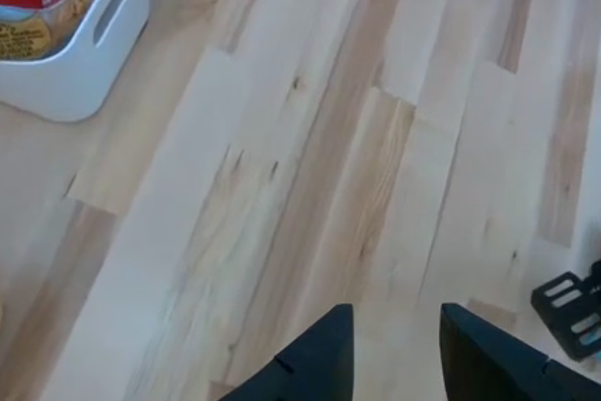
<question>Looking at the wrist feed, should the fingers be moved up or down to point at the white bin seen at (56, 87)?</question>
<answer>up</answer>
<question>How far apart sideways are the gripper tips and the white bin, and in what direction (cm)?</question>
<answer>18.4 cm left</answer>
<question>What forward distance along the gripper's pointing direction separates the fingertips from the white bin (cm)?</question>
<answer>17.5 cm</answer>
